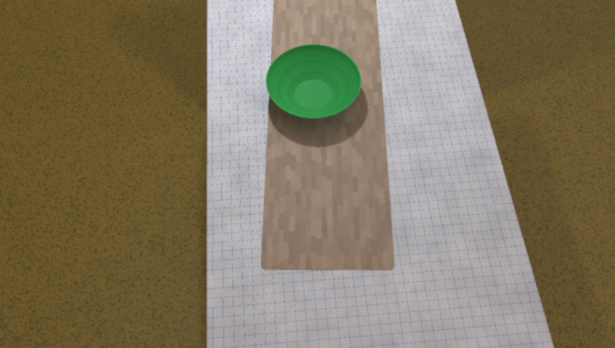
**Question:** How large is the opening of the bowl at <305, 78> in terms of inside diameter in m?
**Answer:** 0.166 m

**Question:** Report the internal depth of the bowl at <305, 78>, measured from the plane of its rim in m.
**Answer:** 0.041 m

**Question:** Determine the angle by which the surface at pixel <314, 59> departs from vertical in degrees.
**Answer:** 51 degrees

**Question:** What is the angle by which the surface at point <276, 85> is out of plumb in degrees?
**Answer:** 50 degrees

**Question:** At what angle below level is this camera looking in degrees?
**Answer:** 59 degrees

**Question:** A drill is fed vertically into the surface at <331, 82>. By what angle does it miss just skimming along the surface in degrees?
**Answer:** 59 degrees

